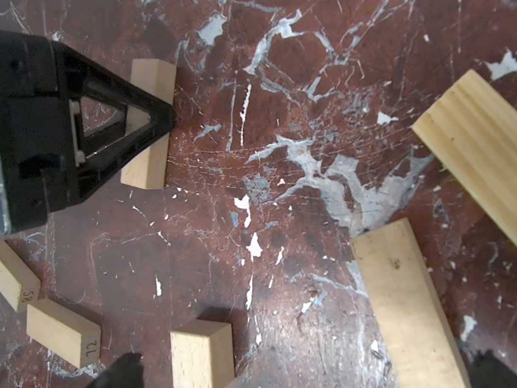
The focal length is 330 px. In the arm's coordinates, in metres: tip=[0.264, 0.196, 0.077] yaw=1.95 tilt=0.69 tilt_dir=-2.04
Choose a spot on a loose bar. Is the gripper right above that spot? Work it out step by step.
Loose bar: pixel (411, 326)
Where the gripper would land: (370, 299)
Offset right in the picture ≈ 0.021 m
Offset up in the picture ≈ -0.004 m
Picture right, in the arm's axes = (cos(yaw), sin(yaw)) = (cos(1.95), sin(1.95)) = (-0.370, 0.929)
Picture up, in the arm's axes = (-sin(yaw), cos(yaw)) = (-0.929, -0.370)
Move = offset right × picture right + offset up × picture up = 0.021 × (-0.370, 0.929) + (-0.004) × (-0.929, -0.370) = (-0.004, 0.021) m
Goal = tip + move = (0.264, 0.196) + (-0.004, 0.021) = (0.260, 0.217) m
Distance to move = √((-0.004)² + 0.021²) = 0.021 m
Lined up (within 0.02 m)? 0.021 ≥ 0.02, so no
